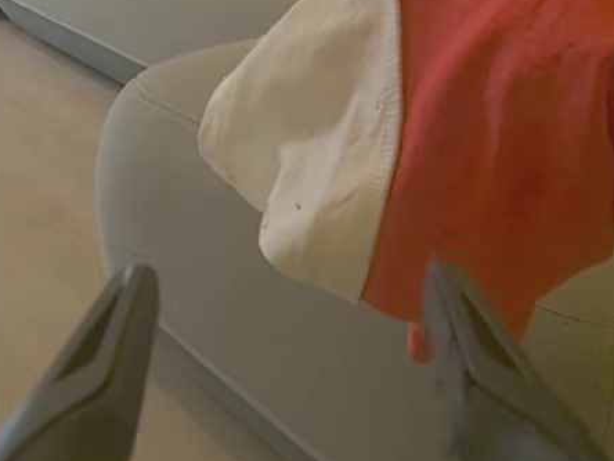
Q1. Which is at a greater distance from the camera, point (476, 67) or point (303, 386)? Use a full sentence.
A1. Between point (476, 67) and point (303, 386), the greater distance from the camera belongs to point (303, 386).

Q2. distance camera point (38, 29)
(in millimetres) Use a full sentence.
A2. Point (38, 29) has a depth from the camera of 1560 mm.

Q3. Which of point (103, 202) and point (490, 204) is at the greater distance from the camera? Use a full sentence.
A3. Of point (103, 202) and point (490, 204), the more distant from the viewpoint is point (103, 202).

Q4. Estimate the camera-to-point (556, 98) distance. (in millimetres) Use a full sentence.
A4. The range from the camera to point (556, 98) is 179 mm.

